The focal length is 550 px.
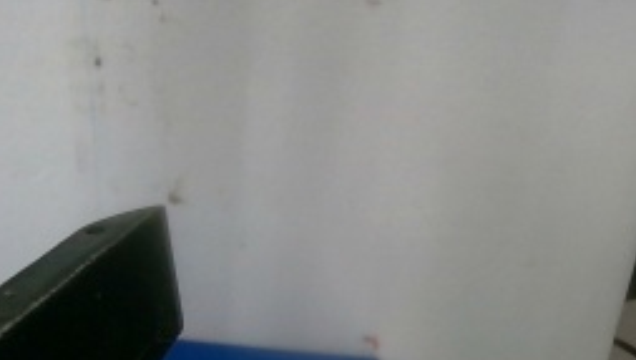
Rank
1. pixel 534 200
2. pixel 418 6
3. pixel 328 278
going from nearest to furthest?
pixel 418 6 < pixel 534 200 < pixel 328 278

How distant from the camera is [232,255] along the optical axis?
306 millimetres

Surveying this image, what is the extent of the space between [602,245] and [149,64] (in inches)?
10.13

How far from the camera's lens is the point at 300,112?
11.09 inches

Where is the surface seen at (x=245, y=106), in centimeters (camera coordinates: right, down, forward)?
(-3.5, -3.6, 28.4)

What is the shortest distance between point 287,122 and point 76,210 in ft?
0.404

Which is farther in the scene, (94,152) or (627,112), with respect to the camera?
(94,152)

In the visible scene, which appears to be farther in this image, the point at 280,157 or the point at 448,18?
the point at 280,157

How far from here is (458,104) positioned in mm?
273

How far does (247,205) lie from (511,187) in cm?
14.1

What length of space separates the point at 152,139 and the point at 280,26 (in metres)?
0.088

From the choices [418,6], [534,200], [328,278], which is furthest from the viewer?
[328,278]

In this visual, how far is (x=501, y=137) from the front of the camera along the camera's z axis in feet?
0.905

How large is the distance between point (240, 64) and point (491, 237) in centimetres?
16.0

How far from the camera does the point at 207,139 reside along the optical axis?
0.951 feet

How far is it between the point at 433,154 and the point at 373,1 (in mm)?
81

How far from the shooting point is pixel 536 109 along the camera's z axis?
271 millimetres

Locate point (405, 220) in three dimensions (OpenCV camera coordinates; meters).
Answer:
(0.048, 0.022, 0.292)

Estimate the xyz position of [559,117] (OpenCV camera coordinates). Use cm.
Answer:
(12.5, -3.3, 27.0)

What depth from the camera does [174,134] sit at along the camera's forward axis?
29.1 centimetres

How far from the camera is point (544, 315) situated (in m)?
0.301

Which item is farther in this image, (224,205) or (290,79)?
(224,205)

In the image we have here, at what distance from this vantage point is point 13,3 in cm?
28.1
